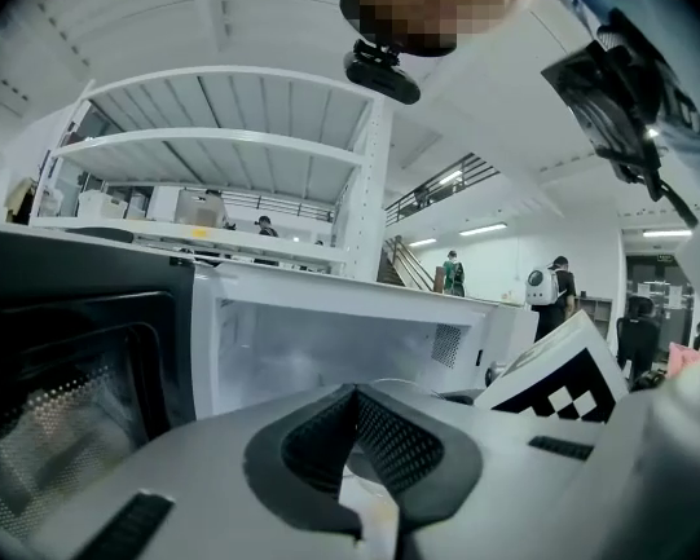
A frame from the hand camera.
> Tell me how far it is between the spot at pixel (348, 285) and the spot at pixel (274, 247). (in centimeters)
57.5
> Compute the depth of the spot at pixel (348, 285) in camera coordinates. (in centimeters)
16.5
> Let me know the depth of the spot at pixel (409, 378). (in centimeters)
31.2
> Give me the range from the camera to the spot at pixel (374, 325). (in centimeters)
44.5
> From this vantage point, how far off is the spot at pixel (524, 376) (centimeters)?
6.9
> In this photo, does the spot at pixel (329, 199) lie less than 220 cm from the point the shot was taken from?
yes
